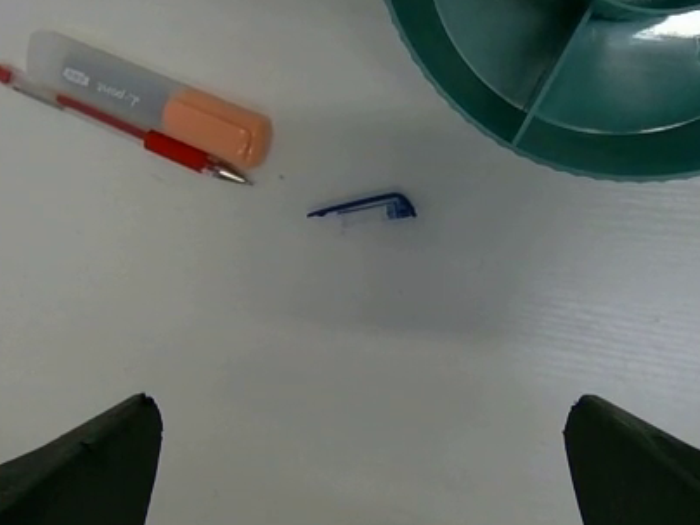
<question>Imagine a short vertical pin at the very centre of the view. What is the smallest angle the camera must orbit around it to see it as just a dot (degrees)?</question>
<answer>24°.</answer>
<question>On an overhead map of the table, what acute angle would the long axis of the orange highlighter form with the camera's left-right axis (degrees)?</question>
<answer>18°.</answer>
